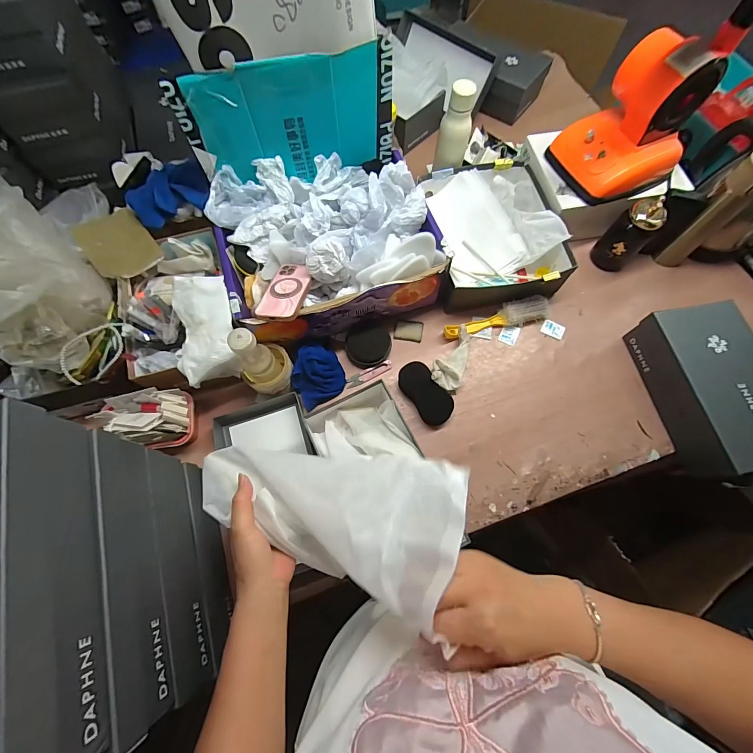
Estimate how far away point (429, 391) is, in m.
0.657
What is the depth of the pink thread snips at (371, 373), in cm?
71.3
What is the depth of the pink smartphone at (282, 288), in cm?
62.4
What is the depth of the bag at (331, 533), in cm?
36.5
